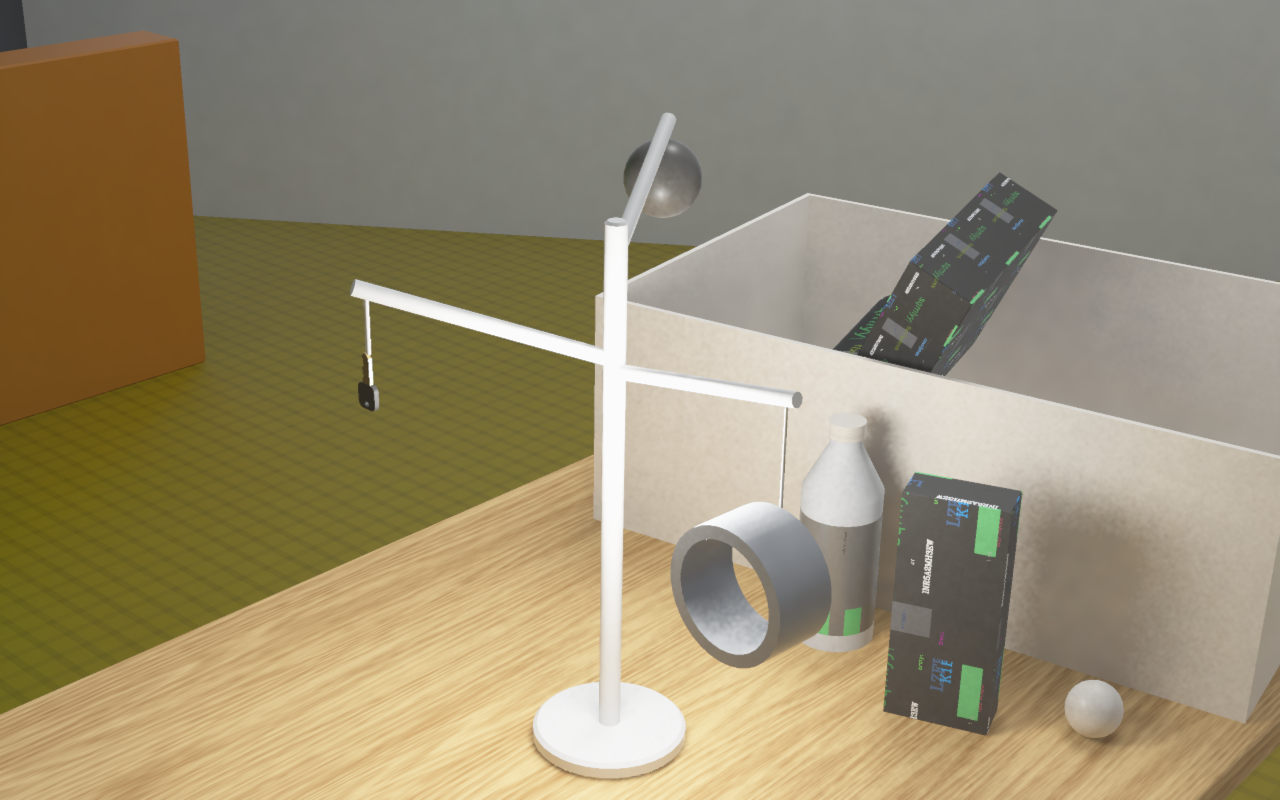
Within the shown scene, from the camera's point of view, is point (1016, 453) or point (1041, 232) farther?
point (1041, 232)

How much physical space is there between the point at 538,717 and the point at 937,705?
0.984 ft

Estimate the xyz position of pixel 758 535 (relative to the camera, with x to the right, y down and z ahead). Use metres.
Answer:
(0.073, 0.083, 1.067)

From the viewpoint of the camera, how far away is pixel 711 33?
4.176 m

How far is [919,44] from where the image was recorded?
4119 mm

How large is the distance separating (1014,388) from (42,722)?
992mm

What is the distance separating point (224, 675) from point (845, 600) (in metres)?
0.493

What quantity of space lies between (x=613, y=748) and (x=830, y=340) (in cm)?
73.8

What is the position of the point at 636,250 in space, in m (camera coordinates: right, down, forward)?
(-0.009, -0.373, 4.345)

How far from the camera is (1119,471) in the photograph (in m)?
1.315

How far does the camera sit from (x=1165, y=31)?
13.222 feet

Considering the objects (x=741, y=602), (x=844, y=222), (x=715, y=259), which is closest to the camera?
(x=741, y=602)

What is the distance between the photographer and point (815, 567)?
1.074 meters

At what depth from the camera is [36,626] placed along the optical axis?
2.619 m

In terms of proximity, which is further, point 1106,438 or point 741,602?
point 1106,438

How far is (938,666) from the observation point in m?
1.298

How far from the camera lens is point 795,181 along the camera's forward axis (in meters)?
4.288
